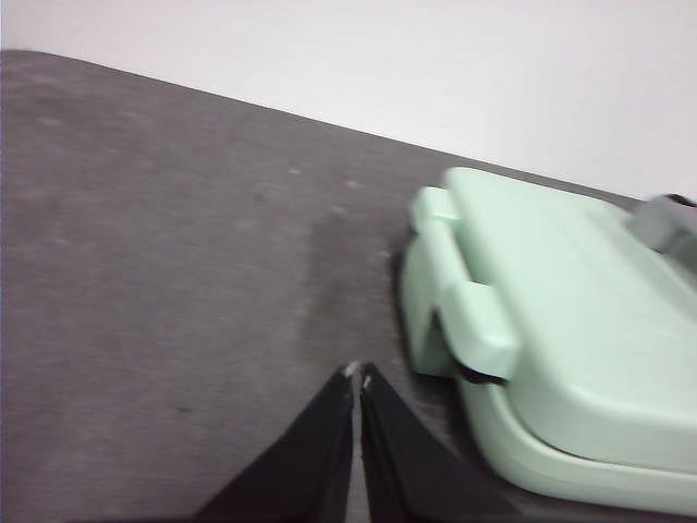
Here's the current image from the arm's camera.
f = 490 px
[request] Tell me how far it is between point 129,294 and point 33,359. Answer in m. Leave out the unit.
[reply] 0.067
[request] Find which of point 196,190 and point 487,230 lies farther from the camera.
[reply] point 196,190
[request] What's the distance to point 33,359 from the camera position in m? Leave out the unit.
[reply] 0.249
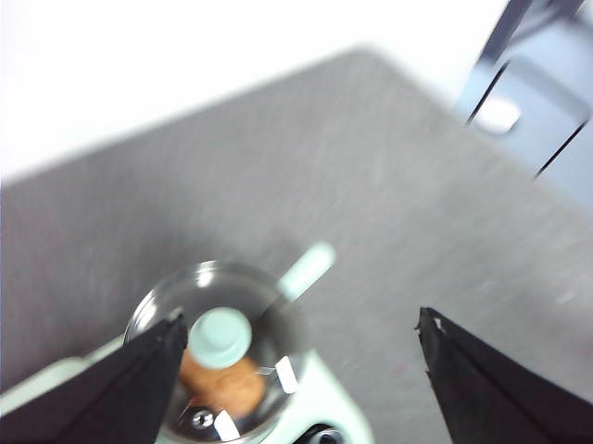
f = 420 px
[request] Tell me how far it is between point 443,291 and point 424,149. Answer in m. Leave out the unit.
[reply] 0.275
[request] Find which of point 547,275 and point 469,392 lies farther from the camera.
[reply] point 547,275
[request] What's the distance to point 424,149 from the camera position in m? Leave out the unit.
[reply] 0.748
